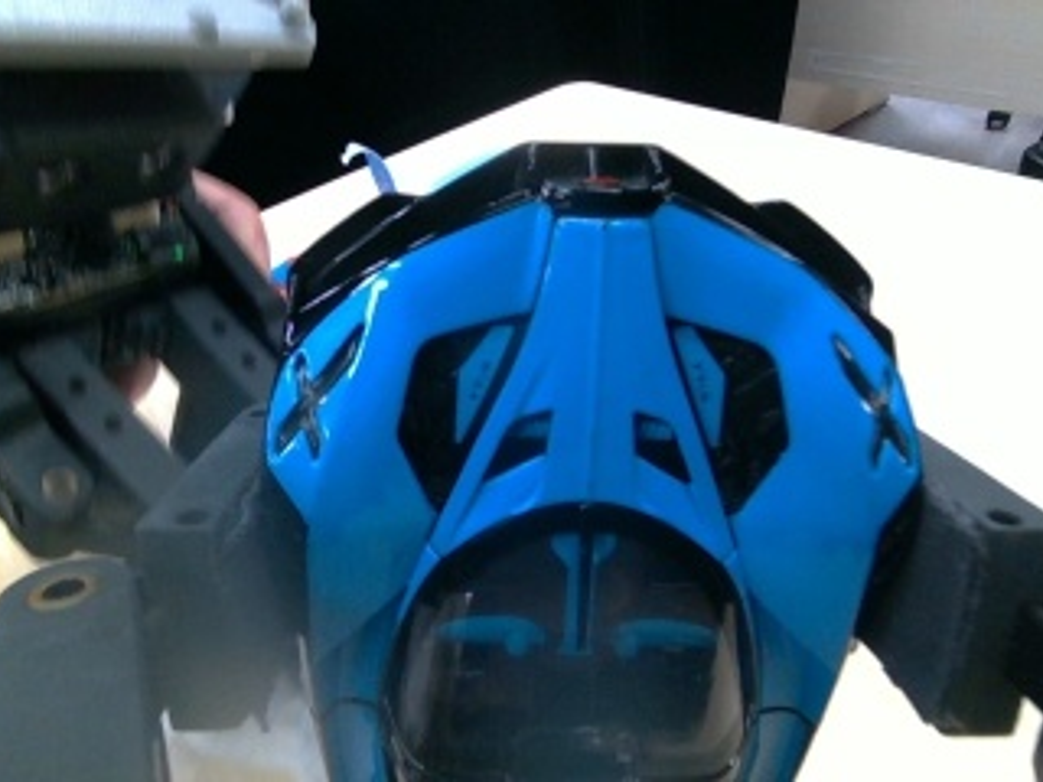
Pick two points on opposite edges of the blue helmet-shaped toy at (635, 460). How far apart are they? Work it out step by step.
True span ≈ 6.5 cm
Edges: (268, 464), (917, 458)
Span in the image = √((917 − 268)² + (464 − 458)²) = 649 px
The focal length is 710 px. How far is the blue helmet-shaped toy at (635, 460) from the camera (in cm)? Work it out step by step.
Distance from the camera = focal length × true span / span in the image = 710 × 6.5 / 649 = 7.1 cm
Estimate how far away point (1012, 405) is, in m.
0.267
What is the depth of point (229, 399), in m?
0.151
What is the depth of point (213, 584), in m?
0.066
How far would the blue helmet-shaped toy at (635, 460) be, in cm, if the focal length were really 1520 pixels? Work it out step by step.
Distance from the camera = focal length × true span / span in the image = 1520 × 6.5 / 649 = 15.2 cm
